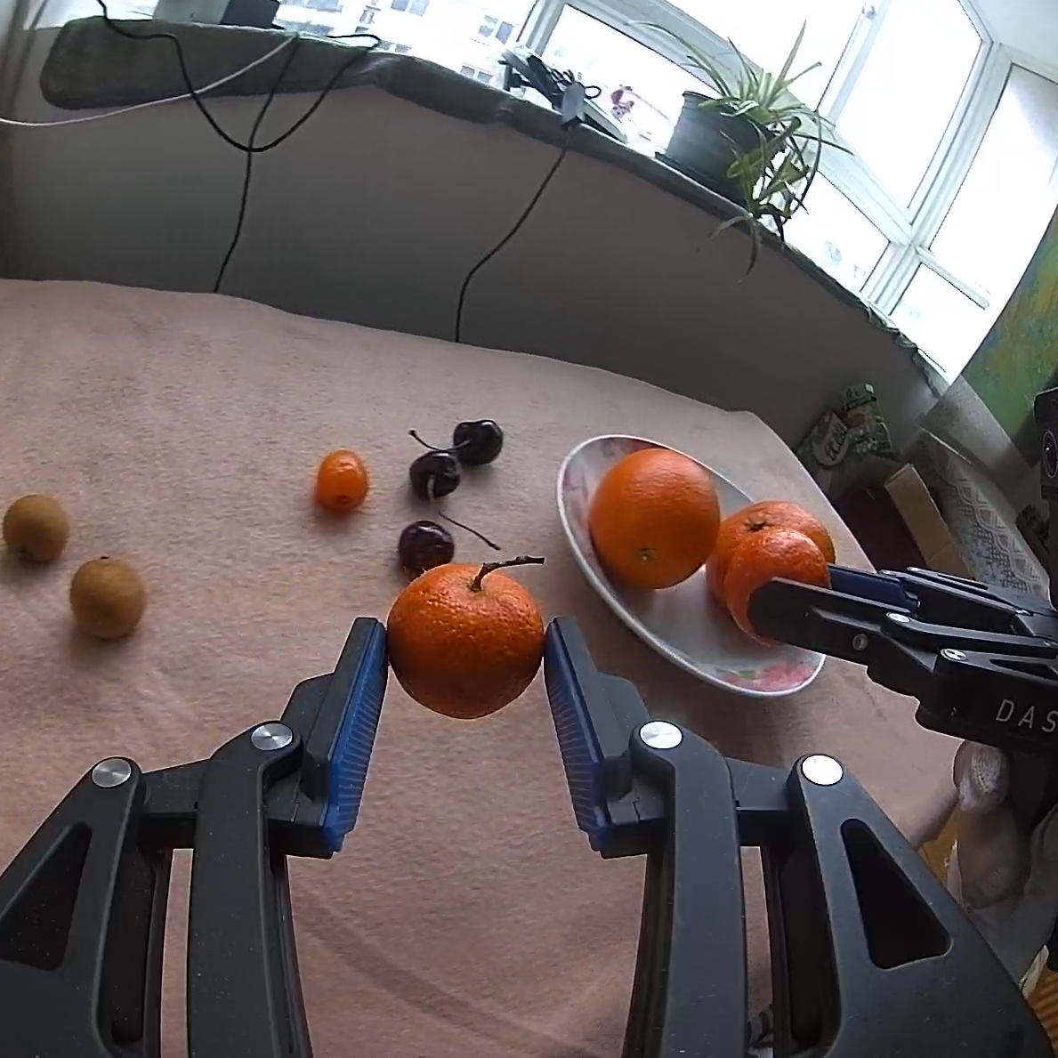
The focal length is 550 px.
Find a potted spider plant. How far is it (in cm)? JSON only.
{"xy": [753, 125], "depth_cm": 42.0}
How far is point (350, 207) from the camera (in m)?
0.433
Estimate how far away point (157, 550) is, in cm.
19.0
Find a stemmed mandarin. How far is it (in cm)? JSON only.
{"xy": [464, 641], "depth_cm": 11.1}
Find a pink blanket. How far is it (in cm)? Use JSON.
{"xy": [167, 400], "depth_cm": 24.8}
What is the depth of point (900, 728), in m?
0.257
